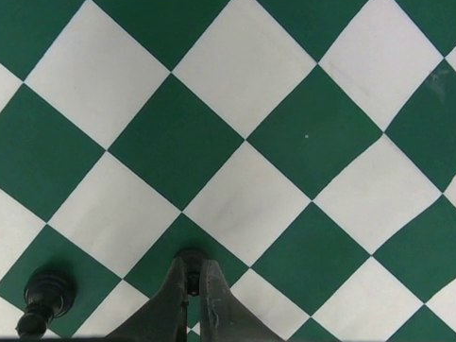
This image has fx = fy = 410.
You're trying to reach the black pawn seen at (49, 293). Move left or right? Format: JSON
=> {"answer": "left"}
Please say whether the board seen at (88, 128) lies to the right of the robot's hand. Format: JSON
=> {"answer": false}
